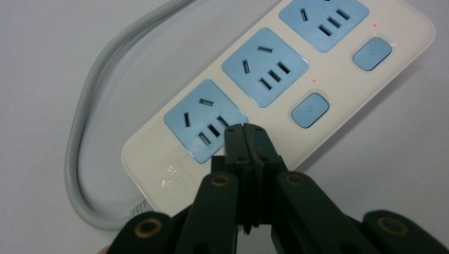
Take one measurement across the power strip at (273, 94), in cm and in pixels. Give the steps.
True span ≈ 6.9 cm
Edge pixels: (230, 47), (319, 144)
Apparent span = √((319 − 230)² + (144 − 47)²) = 132 px
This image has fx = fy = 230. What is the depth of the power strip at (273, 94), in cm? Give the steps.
Depth = focal length × true span ÷ apparent span = 230 × 6.9 ÷ 132 = 12.0 cm
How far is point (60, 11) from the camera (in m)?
0.193
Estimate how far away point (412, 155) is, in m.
0.128
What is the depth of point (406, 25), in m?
0.113
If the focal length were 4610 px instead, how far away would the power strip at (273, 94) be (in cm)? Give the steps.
Depth = focal length × true span ÷ apparent span = 4610 × 6.9 ÷ 132 = 241.0 cm
